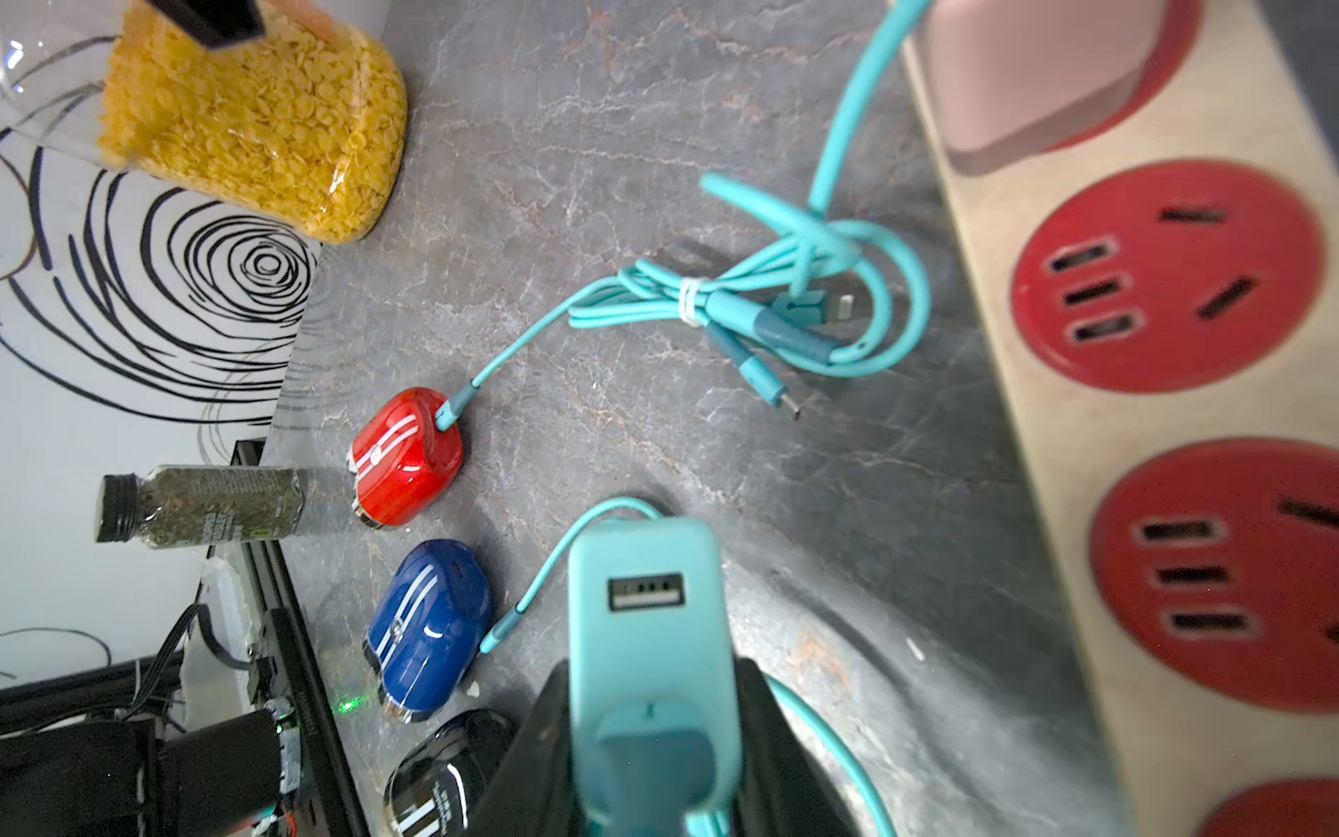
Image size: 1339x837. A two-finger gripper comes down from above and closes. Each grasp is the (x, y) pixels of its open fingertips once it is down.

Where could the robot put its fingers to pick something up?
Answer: [[443, 525], [468, 726]]

